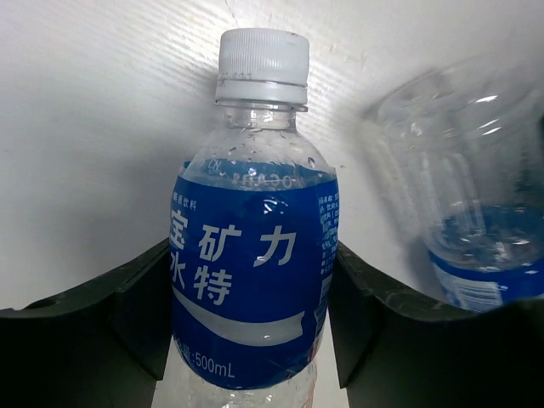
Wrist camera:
open gripper how much for the blue-labelled bottle @ column 253, row 229?

About 2.2in.

Along whichever side is longest, how long is the blue-labelled bottle @ column 253, row 229?

About 4.4in.

please estimate depth for the blue-labelled bottle @ column 253, row 229

About 3.7in.

